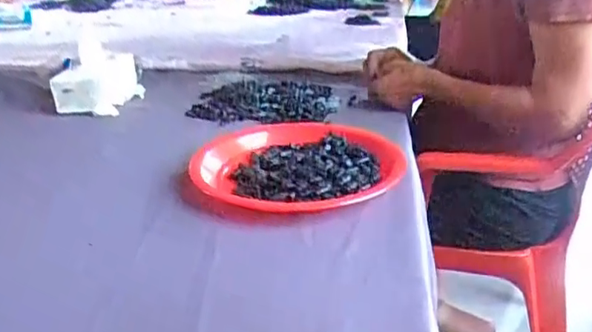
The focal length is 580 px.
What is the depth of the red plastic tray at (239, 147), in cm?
73.7
